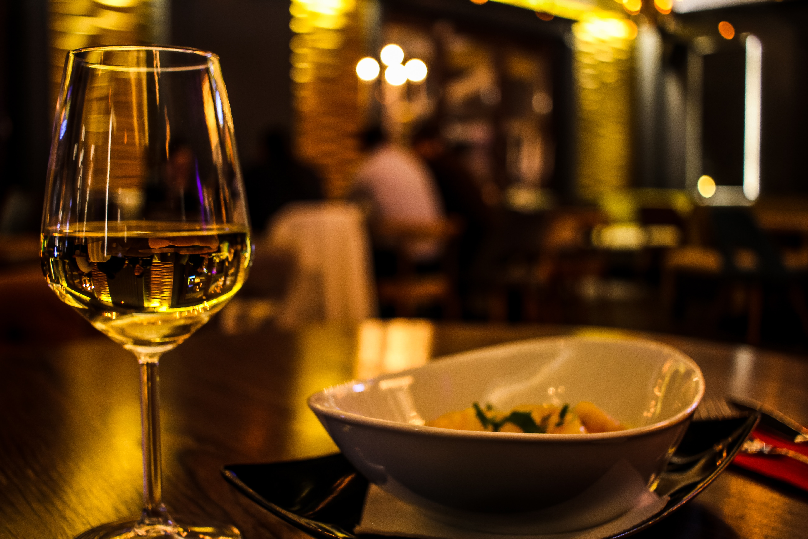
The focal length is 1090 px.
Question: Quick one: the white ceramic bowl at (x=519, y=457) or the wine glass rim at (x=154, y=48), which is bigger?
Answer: The white ceramic bowl

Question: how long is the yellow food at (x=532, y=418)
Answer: 3.5 inches

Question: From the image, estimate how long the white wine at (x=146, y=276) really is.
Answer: 3.4 inches

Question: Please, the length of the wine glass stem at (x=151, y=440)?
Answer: 2.8 inches

